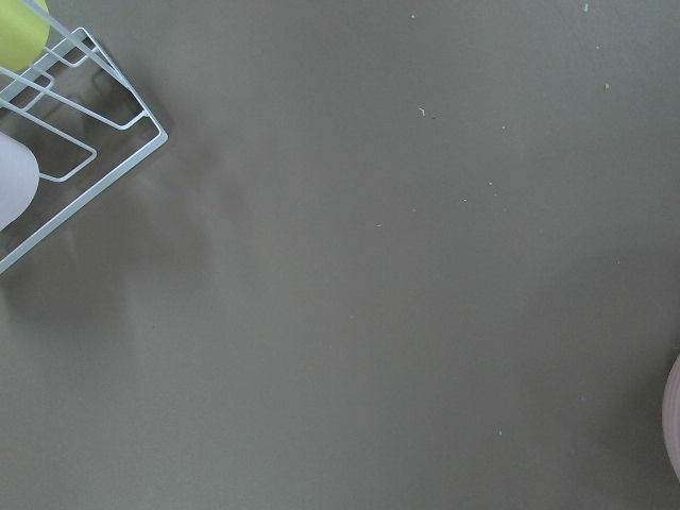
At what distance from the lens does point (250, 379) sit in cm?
41.5

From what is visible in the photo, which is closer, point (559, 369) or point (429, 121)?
point (559, 369)

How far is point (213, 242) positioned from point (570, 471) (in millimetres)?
345

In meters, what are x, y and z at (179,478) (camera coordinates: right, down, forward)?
(-0.135, 0.185, 0.413)

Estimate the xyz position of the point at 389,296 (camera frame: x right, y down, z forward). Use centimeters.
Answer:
(4.1, 3.3, 41.1)

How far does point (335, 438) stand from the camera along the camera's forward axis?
15.96 inches

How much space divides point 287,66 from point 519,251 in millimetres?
255

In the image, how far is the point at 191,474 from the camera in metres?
0.412

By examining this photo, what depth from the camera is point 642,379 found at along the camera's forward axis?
0.390 meters

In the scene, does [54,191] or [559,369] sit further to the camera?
[54,191]

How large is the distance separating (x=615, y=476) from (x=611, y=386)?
7.0cm

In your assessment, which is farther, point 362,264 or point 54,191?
point 54,191

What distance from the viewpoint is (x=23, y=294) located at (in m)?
0.438

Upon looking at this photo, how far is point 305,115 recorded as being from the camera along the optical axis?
16.96 inches

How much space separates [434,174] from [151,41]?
282 millimetres

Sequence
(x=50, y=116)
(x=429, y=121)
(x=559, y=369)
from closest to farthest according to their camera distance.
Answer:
(x=559, y=369) → (x=429, y=121) → (x=50, y=116)

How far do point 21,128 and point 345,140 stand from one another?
297 millimetres

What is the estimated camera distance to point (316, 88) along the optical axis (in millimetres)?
432

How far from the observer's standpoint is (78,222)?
440mm

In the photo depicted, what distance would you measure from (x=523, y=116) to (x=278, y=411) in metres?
0.321

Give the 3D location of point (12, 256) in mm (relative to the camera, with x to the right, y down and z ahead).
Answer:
(-290, -1, 434)

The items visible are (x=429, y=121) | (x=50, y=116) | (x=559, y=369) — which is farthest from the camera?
(x=50, y=116)

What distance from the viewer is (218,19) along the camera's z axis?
0.445 meters
